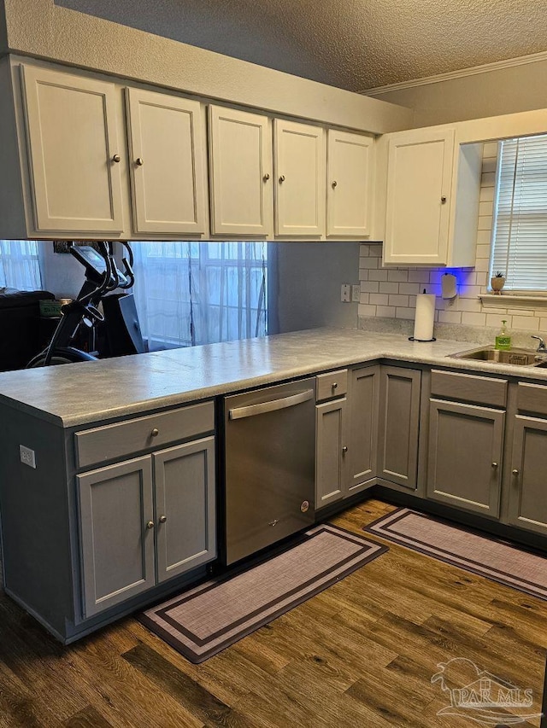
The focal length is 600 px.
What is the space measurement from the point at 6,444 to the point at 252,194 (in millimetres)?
1579

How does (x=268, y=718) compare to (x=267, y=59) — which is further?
(x=267, y=59)

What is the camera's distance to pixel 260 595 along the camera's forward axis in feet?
8.09

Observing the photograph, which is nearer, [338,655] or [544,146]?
[338,655]

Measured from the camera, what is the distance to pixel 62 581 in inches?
82.4

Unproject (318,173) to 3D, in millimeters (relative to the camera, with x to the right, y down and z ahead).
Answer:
(241, -1023, 3223)

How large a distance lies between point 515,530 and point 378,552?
69cm

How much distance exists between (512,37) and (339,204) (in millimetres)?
1137

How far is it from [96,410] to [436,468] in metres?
1.85

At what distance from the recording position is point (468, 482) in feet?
9.81

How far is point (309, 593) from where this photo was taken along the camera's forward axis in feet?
8.17

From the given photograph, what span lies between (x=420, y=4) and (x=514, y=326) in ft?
5.49

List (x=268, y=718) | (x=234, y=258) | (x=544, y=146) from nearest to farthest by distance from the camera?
(x=268, y=718), (x=544, y=146), (x=234, y=258)

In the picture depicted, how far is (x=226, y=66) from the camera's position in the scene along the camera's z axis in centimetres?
266

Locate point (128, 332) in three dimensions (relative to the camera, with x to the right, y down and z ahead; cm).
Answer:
(-132, -29, 547)

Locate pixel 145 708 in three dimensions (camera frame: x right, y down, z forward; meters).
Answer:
(-0.40, 1.07, 1.86)

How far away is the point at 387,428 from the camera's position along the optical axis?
3.29m

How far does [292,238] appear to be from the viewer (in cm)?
317

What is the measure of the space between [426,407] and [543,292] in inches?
35.3

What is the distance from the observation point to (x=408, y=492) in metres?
3.24

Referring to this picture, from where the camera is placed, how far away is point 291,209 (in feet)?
10.2

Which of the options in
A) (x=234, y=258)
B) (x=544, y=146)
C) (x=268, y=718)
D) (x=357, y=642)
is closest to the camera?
(x=268, y=718)

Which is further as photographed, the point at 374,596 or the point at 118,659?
the point at 374,596
